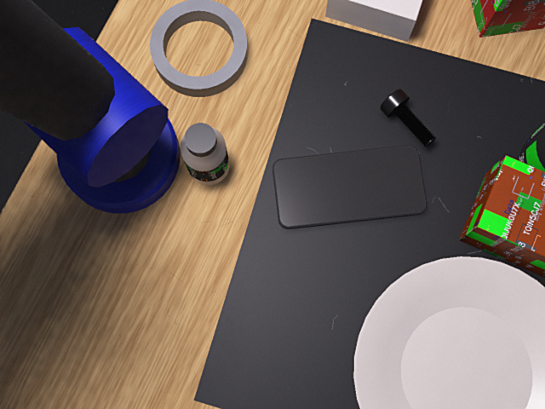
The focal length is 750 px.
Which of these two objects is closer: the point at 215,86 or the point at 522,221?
the point at 522,221

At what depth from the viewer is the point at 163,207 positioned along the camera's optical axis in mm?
786

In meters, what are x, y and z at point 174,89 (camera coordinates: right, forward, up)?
(-0.107, 0.814, 0.124)

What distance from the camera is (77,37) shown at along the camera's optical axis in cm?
63.1

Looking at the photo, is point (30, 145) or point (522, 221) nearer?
point (522, 221)

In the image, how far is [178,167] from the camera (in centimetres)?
78.9

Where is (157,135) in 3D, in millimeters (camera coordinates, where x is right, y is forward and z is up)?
(-103, 676, 63)

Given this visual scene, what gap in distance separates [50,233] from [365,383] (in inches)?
14.02

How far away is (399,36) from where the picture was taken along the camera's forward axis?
819 mm

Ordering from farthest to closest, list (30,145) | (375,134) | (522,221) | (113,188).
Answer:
(30,145) > (375,134) > (113,188) > (522,221)

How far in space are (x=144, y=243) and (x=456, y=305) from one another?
325 mm

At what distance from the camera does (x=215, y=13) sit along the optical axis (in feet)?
2.655

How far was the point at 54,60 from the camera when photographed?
49.0 centimetres

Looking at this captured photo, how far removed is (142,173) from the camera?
758mm

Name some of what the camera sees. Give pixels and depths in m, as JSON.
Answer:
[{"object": "bolt", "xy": [406, 116], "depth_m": 0.784}]

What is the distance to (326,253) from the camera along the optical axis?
30.47 inches

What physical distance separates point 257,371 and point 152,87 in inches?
12.73

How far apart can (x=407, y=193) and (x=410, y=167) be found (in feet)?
0.094
